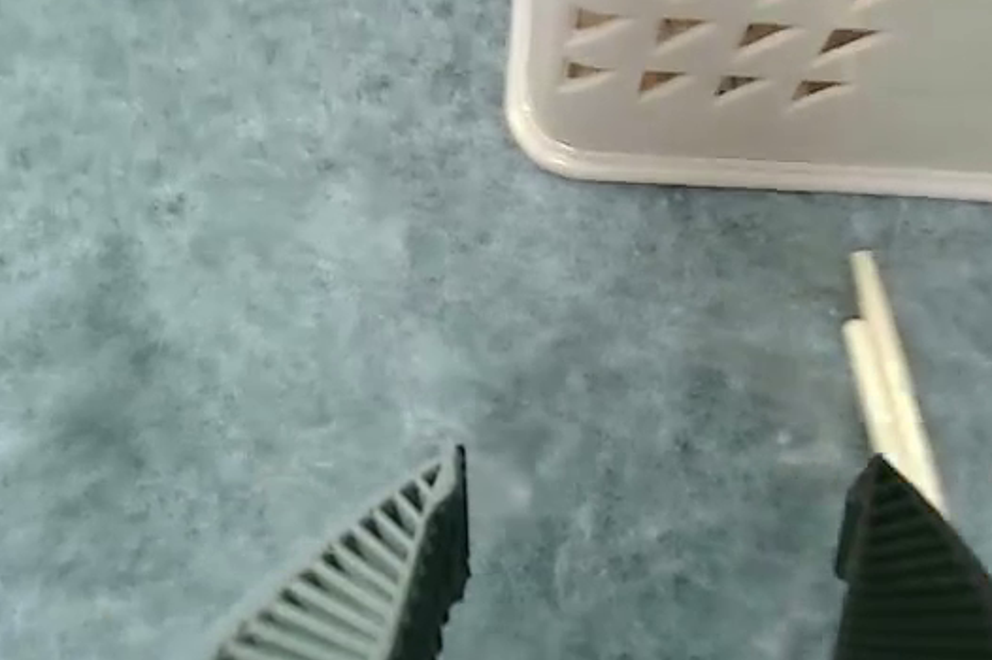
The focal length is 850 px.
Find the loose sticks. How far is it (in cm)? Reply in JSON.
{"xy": [891, 395], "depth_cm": 18.4}
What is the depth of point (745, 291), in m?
0.19
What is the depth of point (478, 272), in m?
0.19
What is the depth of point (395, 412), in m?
0.18
